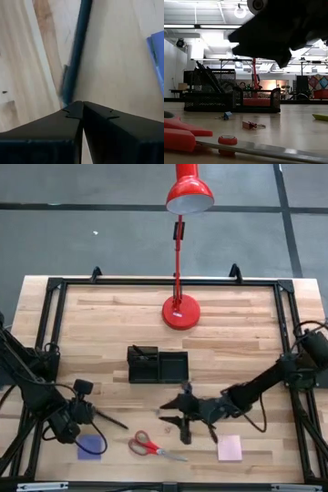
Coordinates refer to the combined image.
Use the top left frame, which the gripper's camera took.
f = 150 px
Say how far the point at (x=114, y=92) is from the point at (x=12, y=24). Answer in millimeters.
approx. 122 millimeters
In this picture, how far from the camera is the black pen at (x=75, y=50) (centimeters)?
approx. 13.7 centimeters
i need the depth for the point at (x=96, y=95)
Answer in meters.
approx. 0.140 meters
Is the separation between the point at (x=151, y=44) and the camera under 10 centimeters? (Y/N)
N
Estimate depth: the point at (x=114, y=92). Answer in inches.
approx. 5.5 inches
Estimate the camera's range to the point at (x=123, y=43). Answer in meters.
approx. 0.138 meters
